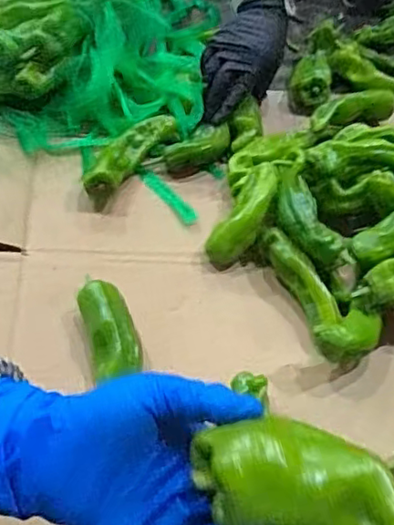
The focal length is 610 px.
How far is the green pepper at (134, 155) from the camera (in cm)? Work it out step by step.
Edge pixels: (84, 190), (173, 117)
Physical span ≈ 13.0 cm
Span in the image = √((173 - 84)² + (190 - 117)²) = 115 px
Depth = focal length × physical span / span in the image = 610 × 13.0 / 115 = 69.0 cm
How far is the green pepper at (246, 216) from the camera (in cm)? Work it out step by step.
Edge pixels: (278, 170), (213, 267)
Physical span ≈ 12.2 cm
Span in the image = √((278 - 213)² + (267 - 170)²) = 117 px
Depth = focal length × physical span / span in the image = 610 × 12.2 / 117 = 63.6 cm
